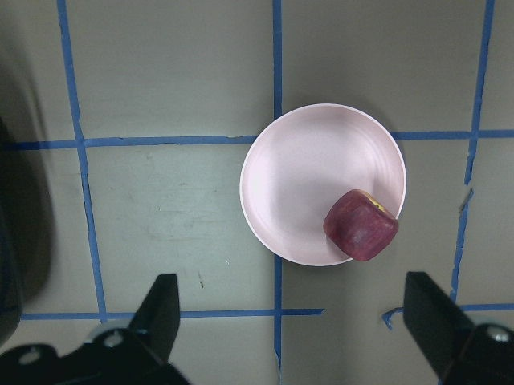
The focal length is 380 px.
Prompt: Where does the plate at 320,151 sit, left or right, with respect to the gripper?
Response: Right.

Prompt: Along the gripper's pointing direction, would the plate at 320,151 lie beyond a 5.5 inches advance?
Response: Yes.

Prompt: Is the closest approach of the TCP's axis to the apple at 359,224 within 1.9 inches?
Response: No.

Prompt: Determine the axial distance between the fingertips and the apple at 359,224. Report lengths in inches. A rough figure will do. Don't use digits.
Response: Ten inches.

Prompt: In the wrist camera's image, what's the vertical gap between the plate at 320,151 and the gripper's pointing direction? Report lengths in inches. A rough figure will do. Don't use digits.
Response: Up: one inch.

